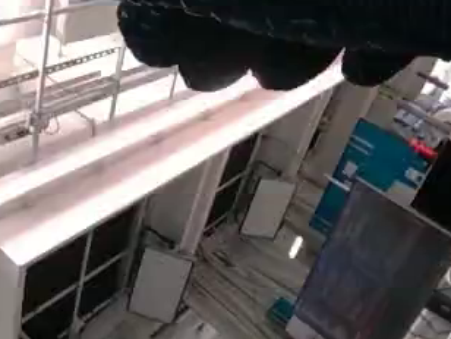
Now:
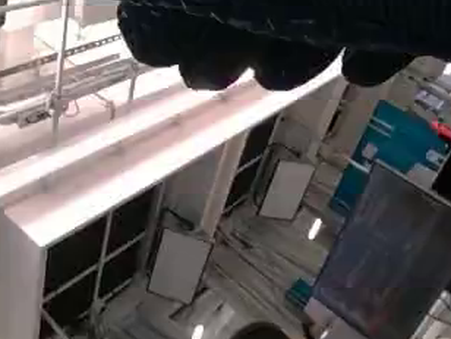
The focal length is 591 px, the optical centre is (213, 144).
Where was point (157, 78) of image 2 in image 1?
[139, 95]
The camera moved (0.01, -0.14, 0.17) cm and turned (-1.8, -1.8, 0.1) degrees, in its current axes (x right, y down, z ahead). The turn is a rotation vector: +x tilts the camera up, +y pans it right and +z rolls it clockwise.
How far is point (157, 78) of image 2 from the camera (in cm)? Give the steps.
Match in image 1: (139, 95)
Lens distortion: small
Corrected for the turn = (139, 95) rotated by (1.8, 1.8, -0.1) degrees = (157, 77)
Parallax in y = 77 - 78 = -1 px, too small to triangulate
Depth ≈ 370.0 cm
